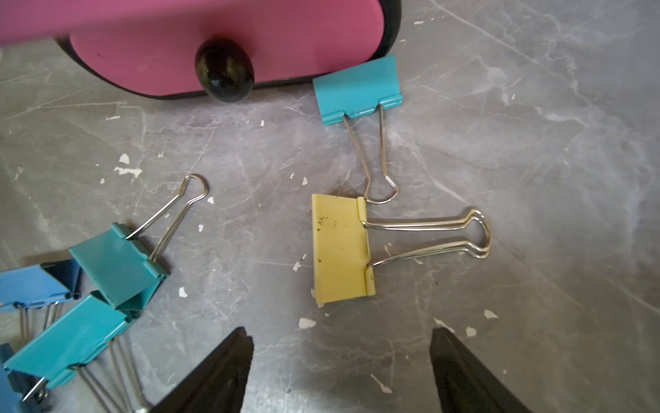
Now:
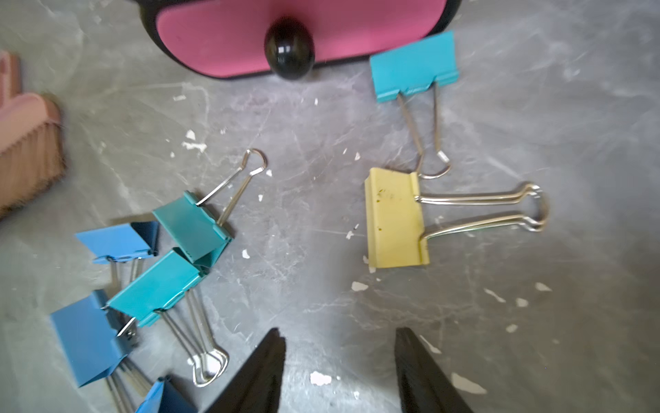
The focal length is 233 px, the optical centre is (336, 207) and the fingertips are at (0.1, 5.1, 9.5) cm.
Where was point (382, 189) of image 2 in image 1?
[324, 217]
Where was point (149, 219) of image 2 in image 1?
[68, 257]
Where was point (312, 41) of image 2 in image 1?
[250, 61]
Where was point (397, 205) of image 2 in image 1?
[341, 233]
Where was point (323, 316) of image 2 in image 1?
[268, 359]
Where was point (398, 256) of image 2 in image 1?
[344, 288]
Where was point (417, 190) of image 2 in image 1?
[364, 216]
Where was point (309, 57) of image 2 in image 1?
[247, 79]
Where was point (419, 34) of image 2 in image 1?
[363, 57]
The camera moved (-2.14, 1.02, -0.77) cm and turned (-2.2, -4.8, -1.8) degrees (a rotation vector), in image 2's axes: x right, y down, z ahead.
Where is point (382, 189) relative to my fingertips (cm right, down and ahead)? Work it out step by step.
Same point in image 1: (324, 217)
Lens distortion: small
Without the rotation = (324, 217) rotated by (2.2, 4.8, 1.8) degrees = (343, 208)
Disparity in x = 343 - 382 = -39 px
Pixels from centre = 343 - 336 = 7 px
Depth = (focal length * move right - pixels from centre * move ahead) / disparity = (233 * (-2.14) - 7 * (-0.77)) / (-39) = (-498.62 - (-5.39)) / (-39) = -493.23 / (-39) = 12.6 cm
Right of the camera = (x - centre x) * depth / focal length = (382 - 336) * 12.6 / 233 = 2.5 cm
Down from the camera = (y - centre y) * depth / focal length = (189 - 207) * 12.6 / 233 = -1.0 cm
From the fingertips = (right, down, depth) - fingertips = (2.5, -1.0, 12.6) - (0.1, 5.1, 9.5) = (2.4, -6.1, 3.1) cm
Between the fingers? no
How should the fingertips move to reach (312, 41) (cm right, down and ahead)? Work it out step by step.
Same point in image 1: (250, 61)
Lens distortion: small
Without the rotation = (250, 61) rotated by (2.2, 4.8, 1.8) degrees = (274, 50)
Disparity in x = 274 - 312 = -38 px
Pixels from centre = 274 - 336 = -62 px
Depth = (focal length * move right - pixels from centre * move ahead) / disparity = (233 * (-2.14) - (-62) * (-0.77)) / (-38) = (-498.62 - 47.74) / (-38) = -546.36 / (-38) = 14.4 cm
Right of the camera ~ -1.5 cm
Down from the camera ~ -9.6 cm
From the fingertips = (right, down, depth) - fingertips = (-1.5, -9.6, 14.4) - (0.1, 5.1, 9.5) = (-1.6, -14.7, 4.9) cm
Between the fingers? no
